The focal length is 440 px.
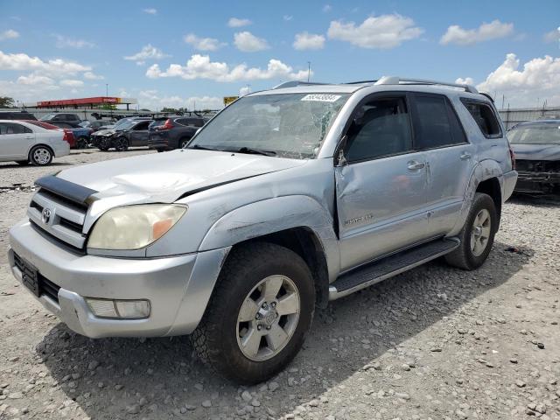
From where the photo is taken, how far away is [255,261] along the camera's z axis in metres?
2.43

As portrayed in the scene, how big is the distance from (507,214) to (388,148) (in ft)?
16.6

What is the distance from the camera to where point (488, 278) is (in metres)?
4.45

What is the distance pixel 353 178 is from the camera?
301 cm

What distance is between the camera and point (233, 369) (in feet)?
8.02

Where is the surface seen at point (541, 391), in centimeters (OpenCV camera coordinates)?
(157, 109, 264)

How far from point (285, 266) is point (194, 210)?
649mm

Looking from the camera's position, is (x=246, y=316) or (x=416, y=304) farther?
(x=416, y=304)

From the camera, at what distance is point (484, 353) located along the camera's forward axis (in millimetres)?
3047

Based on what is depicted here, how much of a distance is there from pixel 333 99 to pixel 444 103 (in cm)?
148

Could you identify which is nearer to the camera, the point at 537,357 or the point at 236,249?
the point at 236,249

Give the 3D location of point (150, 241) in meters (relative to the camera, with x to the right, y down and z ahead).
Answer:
(-0.64, 0.16, 2.18)

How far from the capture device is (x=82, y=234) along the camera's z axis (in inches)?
91.5

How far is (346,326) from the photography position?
3379 millimetres

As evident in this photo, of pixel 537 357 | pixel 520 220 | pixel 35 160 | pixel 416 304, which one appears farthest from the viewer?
pixel 35 160

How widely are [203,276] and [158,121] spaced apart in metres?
16.7

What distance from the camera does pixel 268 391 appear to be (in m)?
2.60

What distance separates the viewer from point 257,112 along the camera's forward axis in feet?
12.0

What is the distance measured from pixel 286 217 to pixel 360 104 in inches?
46.7

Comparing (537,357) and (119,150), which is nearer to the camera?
(537,357)

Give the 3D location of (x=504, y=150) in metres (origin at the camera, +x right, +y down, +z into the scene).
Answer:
(2.47, -0.65, 4.82)

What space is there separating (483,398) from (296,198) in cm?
161

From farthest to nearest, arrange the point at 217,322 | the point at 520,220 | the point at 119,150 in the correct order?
1. the point at 119,150
2. the point at 520,220
3. the point at 217,322
